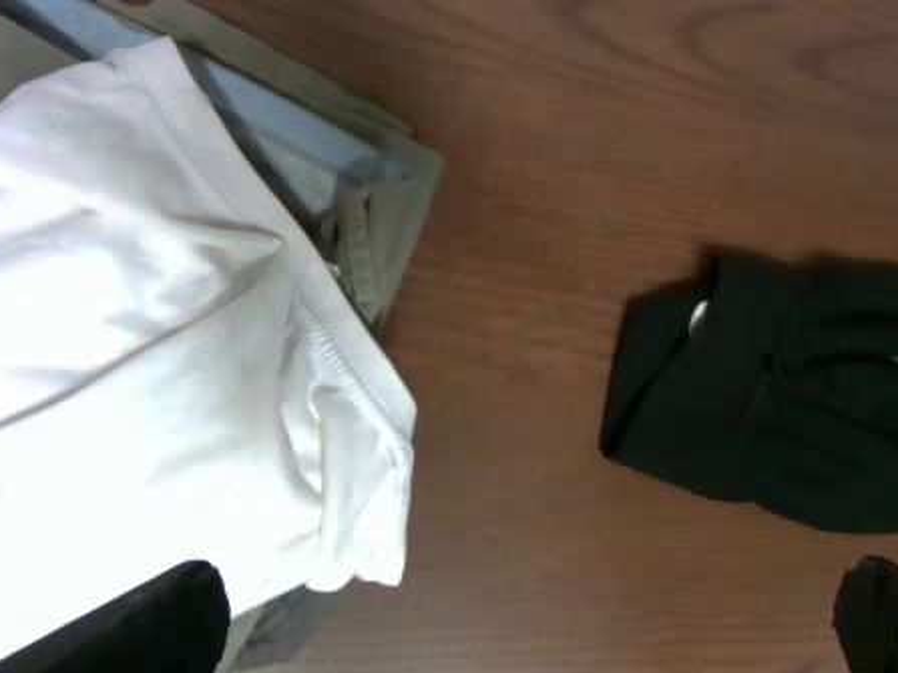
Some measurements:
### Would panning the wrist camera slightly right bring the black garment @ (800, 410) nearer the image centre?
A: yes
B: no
A

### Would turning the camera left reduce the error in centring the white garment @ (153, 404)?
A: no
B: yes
B

